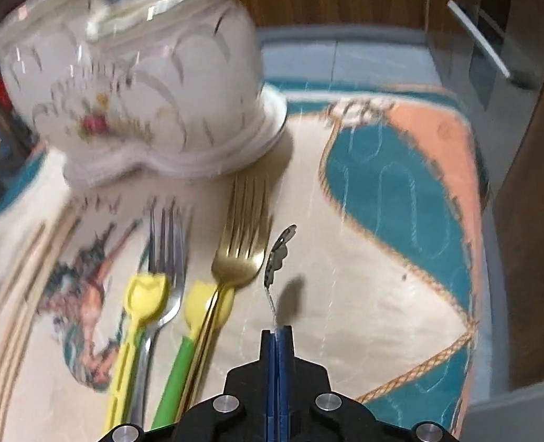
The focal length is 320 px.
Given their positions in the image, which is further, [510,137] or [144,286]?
[510,137]

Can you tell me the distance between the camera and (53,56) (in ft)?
0.44

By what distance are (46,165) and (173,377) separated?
10.92 inches

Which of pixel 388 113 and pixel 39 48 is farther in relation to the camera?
pixel 388 113

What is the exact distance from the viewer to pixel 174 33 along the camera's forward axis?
0.407 ft

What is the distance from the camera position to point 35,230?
0.22 m

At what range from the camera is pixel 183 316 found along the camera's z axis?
154 millimetres

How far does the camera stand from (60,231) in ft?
0.71

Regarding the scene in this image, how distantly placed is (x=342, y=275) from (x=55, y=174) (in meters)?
0.28

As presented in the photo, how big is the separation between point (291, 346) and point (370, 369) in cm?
4.5

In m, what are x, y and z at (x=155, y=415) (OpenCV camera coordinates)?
(-0.056, 0.089, 0.125)

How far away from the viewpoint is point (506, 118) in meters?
0.52

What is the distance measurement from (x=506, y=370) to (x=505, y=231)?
10.99 inches

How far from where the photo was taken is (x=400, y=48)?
129.4 cm

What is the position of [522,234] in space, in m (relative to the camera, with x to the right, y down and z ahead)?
(0.456, 0.009, 0.461)

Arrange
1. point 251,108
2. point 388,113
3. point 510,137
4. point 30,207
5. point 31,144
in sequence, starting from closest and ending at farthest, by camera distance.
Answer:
point 251,108 < point 388,113 < point 30,207 < point 31,144 < point 510,137

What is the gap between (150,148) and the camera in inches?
7.28

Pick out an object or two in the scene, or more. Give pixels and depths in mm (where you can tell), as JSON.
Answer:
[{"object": "thin silver utensil", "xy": [276, 258]}, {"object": "silver fork", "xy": [168, 239], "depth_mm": 187}, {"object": "holder", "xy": [136, 87], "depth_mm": 137}, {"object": "gold fork", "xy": [241, 239], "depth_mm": 175}, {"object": "green handle", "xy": [176, 381], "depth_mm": 129}, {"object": "patterned mat", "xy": [383, 281], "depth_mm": 145}]
